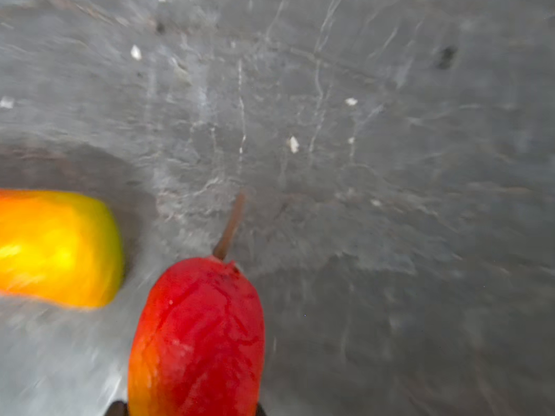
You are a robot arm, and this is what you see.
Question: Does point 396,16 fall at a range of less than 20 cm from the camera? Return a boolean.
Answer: True

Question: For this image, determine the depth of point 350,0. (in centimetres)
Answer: 14.9 cm.

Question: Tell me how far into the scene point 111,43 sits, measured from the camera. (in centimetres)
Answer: 13.2 cm.

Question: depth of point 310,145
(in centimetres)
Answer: 14.1 cm.

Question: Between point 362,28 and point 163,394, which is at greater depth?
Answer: Point 362,28.

